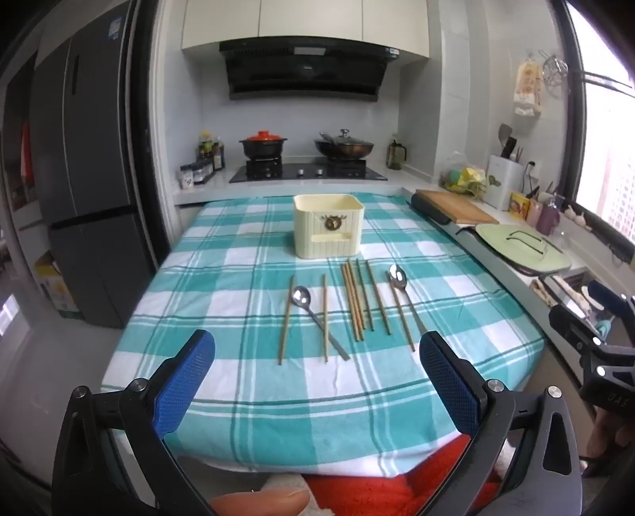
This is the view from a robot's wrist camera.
Q1. Would a 0.07 m slot accommodate the cream ribbed plastic utensil box widthwise?
A1. no

Q2. What's the depth to the cream ribbed plastic utensil box?
A2. 0.547 m

Q3. Camera distance of the plaid cloth?
A3. 0.268 m

